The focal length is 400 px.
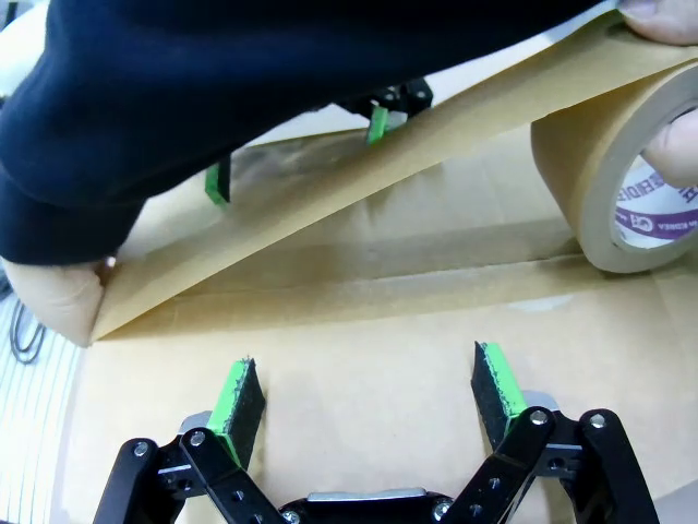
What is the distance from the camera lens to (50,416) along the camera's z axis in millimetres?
418

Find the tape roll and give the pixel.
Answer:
[633,186]
